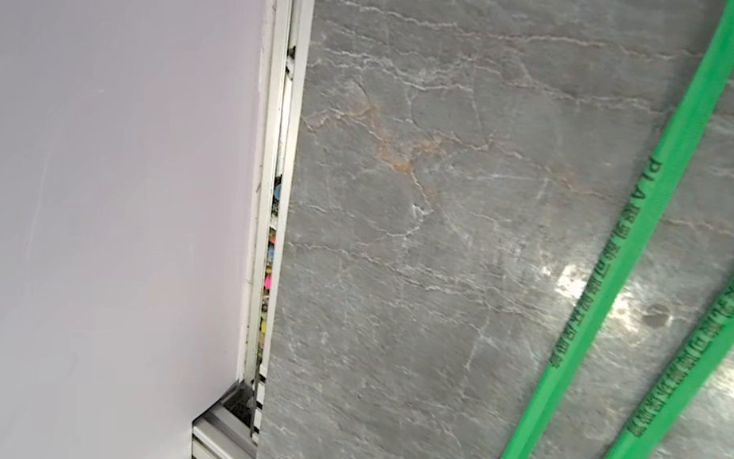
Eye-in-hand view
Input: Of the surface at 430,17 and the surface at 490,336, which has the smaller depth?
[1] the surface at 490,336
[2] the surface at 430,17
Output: 2
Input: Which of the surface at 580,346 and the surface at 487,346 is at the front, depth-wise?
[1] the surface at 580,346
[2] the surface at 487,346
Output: 1
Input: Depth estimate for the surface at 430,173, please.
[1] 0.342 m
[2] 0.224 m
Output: 2
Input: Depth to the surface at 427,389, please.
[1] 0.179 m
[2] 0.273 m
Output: 2
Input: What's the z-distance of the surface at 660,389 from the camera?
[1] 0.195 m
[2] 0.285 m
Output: 1
